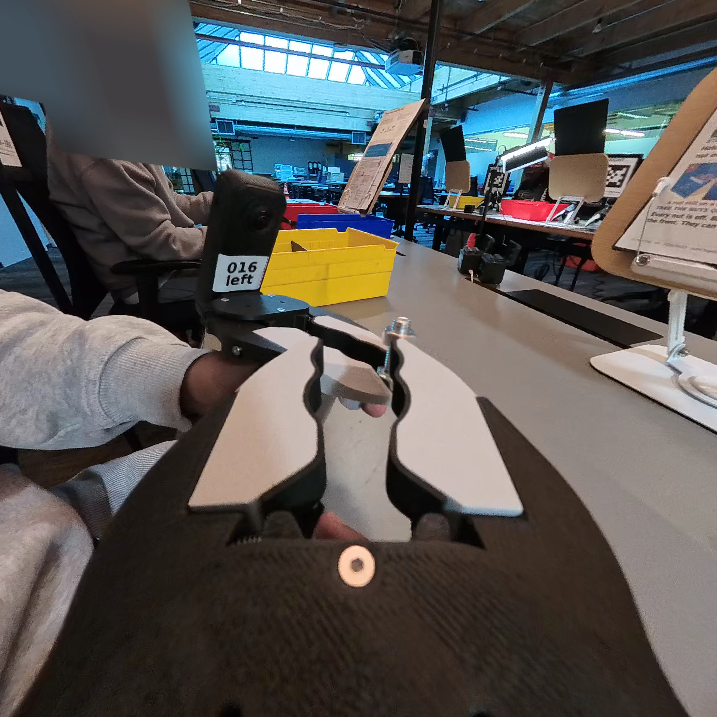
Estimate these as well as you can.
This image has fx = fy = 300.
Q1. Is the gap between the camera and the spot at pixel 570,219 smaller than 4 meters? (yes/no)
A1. Yes

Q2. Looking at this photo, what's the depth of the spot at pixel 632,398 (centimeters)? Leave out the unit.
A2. 34.3

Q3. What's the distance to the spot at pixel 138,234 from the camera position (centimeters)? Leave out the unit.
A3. 83.9

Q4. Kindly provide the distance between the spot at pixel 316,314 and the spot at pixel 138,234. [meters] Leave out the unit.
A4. 0.894

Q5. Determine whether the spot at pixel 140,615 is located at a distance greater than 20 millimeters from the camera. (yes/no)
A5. Yes

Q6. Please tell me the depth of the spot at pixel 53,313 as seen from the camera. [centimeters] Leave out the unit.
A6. 28.0

